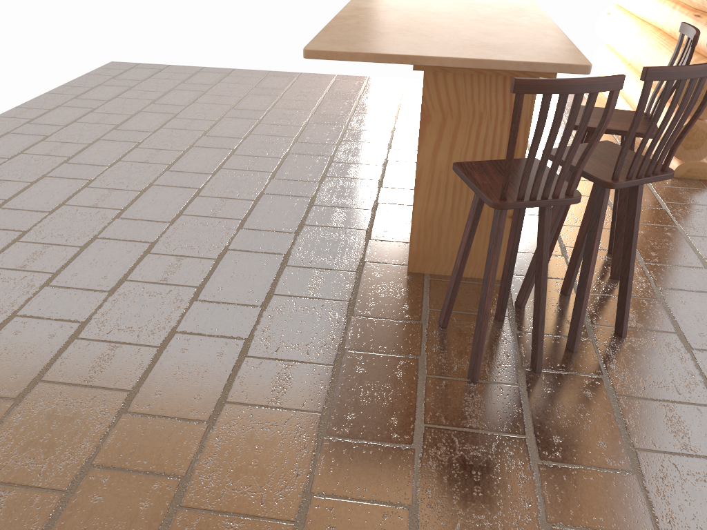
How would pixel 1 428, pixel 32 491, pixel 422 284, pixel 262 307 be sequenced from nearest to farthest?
1. pixel 32 491
2. pixel 1 428
3. pixel 262 307
4. pixel 422 284

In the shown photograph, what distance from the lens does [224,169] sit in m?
4.70

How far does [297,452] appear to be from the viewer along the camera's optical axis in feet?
7.61

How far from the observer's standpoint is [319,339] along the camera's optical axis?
115 inches

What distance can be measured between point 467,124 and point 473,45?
1.29 ft

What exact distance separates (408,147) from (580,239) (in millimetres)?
2419

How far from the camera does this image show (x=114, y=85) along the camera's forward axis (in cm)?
668

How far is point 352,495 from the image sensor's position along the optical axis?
2159mm

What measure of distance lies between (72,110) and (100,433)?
14.5 ft

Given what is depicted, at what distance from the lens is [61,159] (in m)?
4.80

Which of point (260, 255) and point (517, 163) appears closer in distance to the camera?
point (517, 163)

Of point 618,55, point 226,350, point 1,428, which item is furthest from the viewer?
point 618,55

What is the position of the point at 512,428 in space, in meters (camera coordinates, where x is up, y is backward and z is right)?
(-0.66, -2.45, 0.64)

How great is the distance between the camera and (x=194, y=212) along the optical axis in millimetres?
4046

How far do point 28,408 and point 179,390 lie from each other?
590 mm

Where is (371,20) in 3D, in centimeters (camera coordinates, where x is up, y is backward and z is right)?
(130, -325, 9)

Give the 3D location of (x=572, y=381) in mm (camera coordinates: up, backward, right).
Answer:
(-515, -2708, 970)

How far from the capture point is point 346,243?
12.3ft

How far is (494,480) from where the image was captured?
2.23 meters

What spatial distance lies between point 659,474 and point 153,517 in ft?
5.98

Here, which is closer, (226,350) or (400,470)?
(400,470)

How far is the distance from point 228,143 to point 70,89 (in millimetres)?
2468
